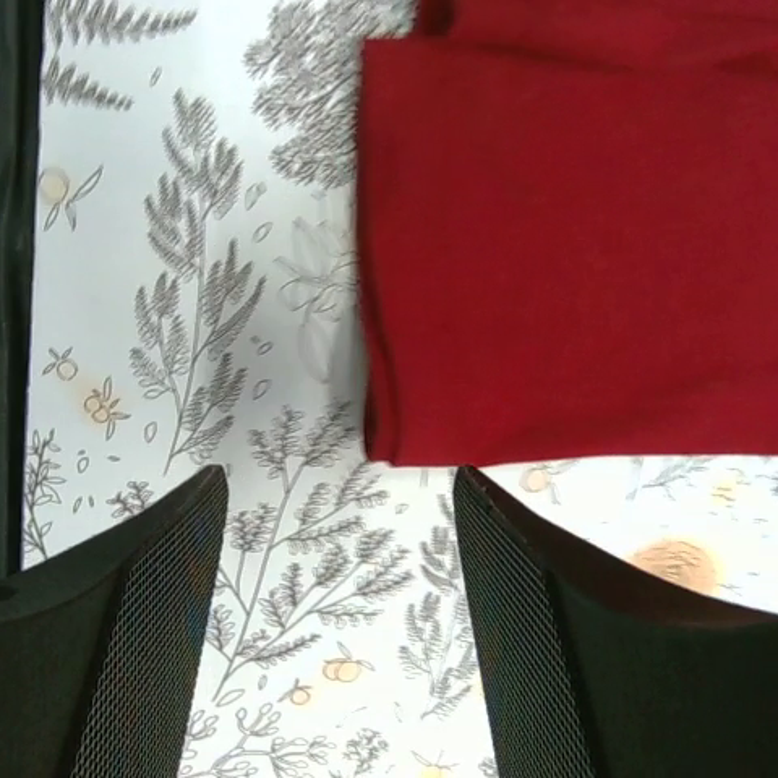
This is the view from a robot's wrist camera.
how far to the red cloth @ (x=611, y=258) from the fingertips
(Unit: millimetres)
116
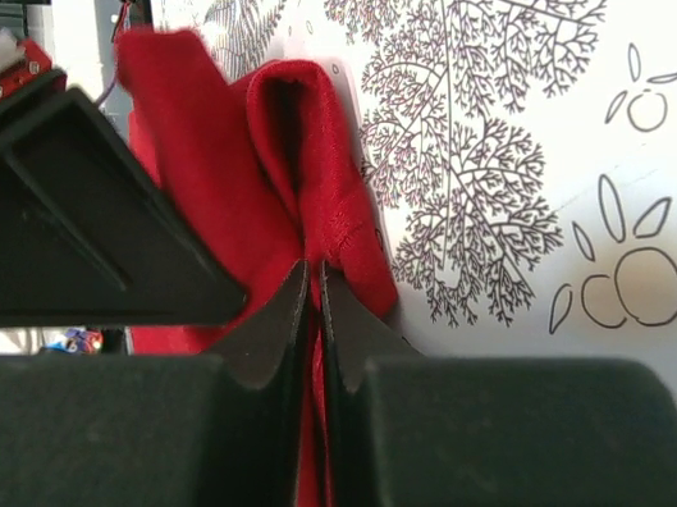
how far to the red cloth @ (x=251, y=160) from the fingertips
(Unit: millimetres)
38
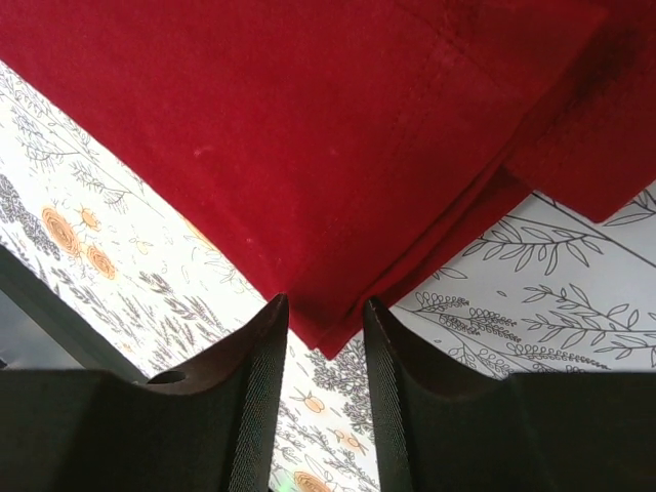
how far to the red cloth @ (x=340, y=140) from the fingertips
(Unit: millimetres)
59
